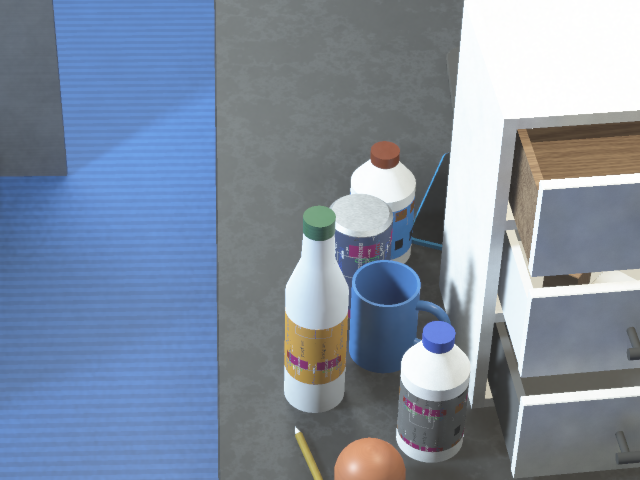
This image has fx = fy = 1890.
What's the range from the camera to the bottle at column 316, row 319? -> 1.77 meters
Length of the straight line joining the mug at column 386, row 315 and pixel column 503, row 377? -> 0.13 meters
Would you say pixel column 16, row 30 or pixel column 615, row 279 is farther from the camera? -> Pixel column 16, row 30
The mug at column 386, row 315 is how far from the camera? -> 1.85 meters
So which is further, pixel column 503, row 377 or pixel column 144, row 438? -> Pixel column 144, row 438
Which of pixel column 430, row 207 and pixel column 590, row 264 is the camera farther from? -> Pixel column 430, row 207
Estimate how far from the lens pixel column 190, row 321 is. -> 2.84 meters
